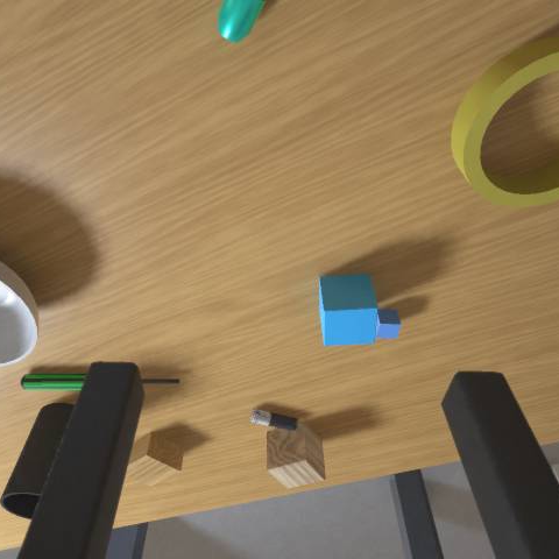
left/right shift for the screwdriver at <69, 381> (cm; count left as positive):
+20
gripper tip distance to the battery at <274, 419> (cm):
39
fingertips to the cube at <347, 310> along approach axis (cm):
18
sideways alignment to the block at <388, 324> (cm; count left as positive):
-10
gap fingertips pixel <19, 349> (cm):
35
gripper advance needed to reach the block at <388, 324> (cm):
20
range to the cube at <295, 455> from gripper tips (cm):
40
